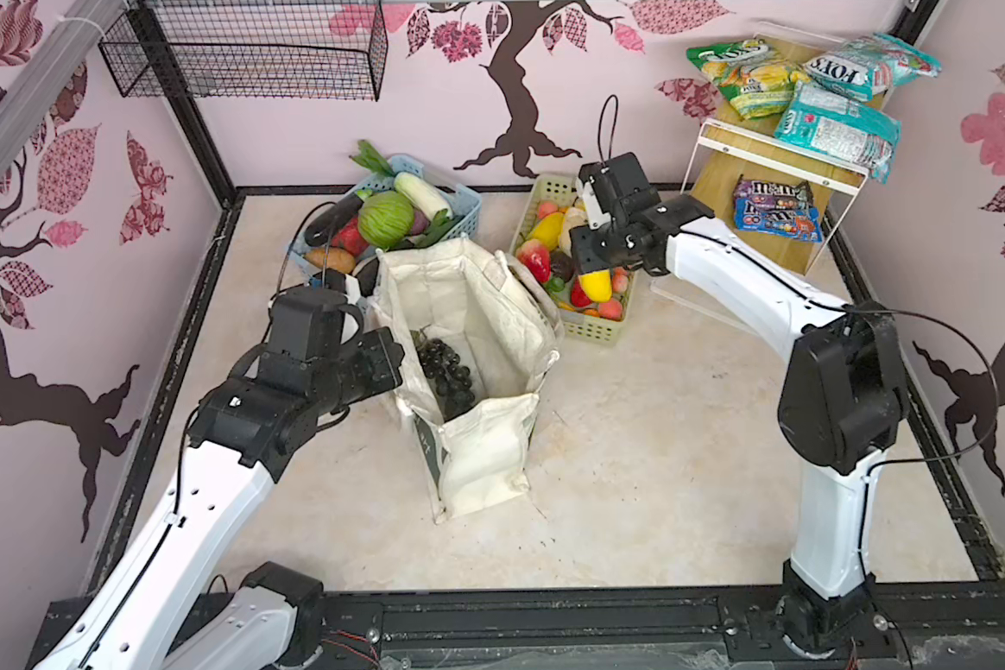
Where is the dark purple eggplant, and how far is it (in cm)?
(319, 232), 104.6 cm
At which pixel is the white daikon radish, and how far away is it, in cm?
(430, 200), 114.4 cm
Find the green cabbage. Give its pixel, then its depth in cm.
(386, 216), 103.7 cm
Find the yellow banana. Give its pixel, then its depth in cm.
(546, 231), 110.3 cm
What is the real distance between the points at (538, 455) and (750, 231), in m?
0.456
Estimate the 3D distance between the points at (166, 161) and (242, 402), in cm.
68.6
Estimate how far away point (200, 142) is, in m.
1.129
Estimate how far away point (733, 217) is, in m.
0.953
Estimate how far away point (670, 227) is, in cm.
65.9
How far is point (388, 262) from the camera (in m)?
0.826
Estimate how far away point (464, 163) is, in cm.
123.5
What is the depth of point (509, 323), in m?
0.829
